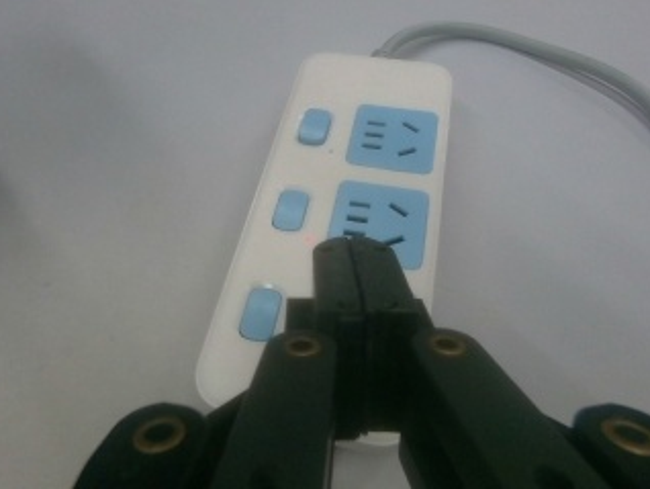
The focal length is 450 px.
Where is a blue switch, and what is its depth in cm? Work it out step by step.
Position in the image: (256, 312)
Opposite edges: (253, 341), (268, 288)
Size in pixels = sqrt((268 - 253)^2 + (341 - 288)^2) = 55 px
Physical size: about 1.8 cm
Distance from the camera = focal length * physical size / size in pixels = 450 * 1.8 / 55 = 14.7 cm
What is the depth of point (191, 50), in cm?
26.1
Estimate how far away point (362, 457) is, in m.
0.150
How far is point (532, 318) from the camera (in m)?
0.171
